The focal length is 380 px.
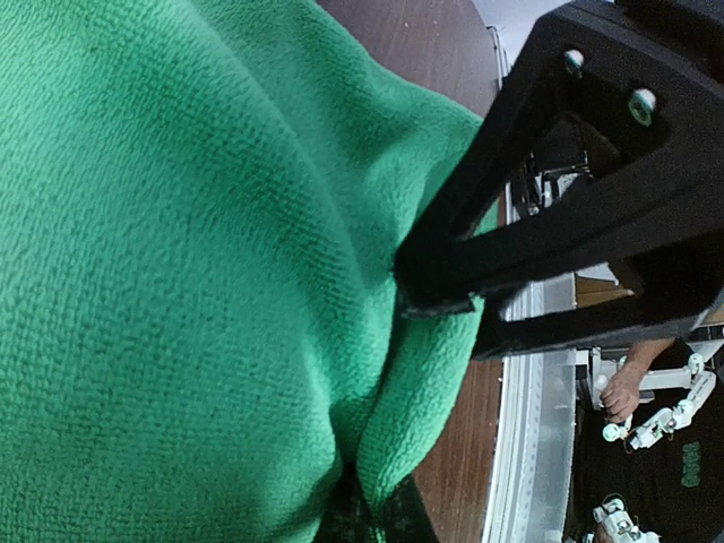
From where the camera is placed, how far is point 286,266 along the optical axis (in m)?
0.07

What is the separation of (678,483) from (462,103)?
0.87 meters

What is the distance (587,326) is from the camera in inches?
3.83

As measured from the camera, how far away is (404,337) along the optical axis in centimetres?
8.9

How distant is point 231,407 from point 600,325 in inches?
3.82

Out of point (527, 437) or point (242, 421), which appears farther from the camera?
point (527, 437)

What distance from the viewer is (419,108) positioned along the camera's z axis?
0.10 m

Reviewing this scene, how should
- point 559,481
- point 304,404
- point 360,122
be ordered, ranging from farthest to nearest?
point 559,481 > point 360,122 > point 304,404

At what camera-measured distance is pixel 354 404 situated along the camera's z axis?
0.271 ft

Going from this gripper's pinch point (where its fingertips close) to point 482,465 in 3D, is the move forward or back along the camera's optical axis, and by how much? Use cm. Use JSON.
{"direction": "forward", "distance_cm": 10.5}

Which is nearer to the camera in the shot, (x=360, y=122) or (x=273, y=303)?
(x=273, y=303)

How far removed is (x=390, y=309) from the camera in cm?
9.1

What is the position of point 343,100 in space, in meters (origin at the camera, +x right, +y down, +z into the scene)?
(-0.007, -0.047, 0.091)

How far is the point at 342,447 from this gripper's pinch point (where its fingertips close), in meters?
0.02

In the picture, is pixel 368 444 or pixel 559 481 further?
pixel 559 481

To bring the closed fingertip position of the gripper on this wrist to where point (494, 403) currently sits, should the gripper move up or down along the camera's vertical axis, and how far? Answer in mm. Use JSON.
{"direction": "down", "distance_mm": 22}

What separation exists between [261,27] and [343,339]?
0.244 ft

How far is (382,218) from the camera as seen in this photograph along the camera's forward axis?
0.09 metres

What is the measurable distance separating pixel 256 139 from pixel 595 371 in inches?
39.06

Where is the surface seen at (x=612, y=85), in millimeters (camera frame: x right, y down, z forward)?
(50, -41, 61)

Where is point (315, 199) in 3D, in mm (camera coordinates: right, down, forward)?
(-11, -16, 72)

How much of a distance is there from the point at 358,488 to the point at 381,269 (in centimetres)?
5.2

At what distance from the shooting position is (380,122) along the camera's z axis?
3.76 inches

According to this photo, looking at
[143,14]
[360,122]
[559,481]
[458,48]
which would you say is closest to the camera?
[143,14]

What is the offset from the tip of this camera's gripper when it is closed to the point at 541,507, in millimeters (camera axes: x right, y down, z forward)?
(189, 198, 253)

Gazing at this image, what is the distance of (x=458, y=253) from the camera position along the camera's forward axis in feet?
0.26

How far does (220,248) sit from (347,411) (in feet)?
0.15
